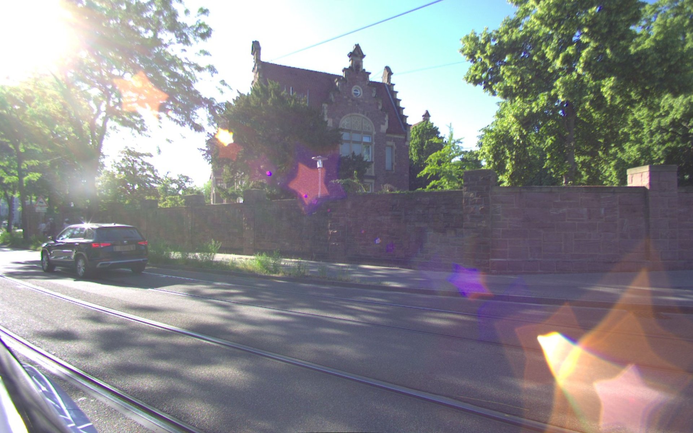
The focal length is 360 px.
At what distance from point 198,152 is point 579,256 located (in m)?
20.1

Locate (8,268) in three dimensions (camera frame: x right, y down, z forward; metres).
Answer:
(-12.05, 1.88, 13.04)

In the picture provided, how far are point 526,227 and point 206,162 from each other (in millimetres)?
18415

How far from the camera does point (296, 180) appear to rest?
68.7ft

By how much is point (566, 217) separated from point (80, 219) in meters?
30.9

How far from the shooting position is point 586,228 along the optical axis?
944 cm

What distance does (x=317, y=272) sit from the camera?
1050 centimetres

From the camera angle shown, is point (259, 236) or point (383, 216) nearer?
point (383, 216)

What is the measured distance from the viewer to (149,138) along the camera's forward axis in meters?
21.2

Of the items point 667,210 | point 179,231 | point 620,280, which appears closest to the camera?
point 620,280

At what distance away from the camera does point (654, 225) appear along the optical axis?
931cm

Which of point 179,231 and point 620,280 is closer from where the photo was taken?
point 620,280

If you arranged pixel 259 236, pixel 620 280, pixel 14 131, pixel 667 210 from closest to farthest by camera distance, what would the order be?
pixel 620 280 < pixel 667 210 < pixel 259 236 < pixel 14 131

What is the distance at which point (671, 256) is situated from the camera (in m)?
9.26

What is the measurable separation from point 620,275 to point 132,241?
42.8ft

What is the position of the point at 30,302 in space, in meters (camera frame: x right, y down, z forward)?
(-6.10, 1.67, 7.06)

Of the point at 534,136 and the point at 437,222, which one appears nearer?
the point at 437,222

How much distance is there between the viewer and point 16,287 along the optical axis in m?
8.81

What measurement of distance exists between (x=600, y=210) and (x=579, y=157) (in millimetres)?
11335

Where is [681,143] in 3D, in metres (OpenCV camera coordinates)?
(26.48, -5.45, 28.03)

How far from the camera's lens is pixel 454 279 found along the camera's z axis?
9.04 m

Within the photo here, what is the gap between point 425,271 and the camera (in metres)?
10.6

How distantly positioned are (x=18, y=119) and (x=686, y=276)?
3250cm
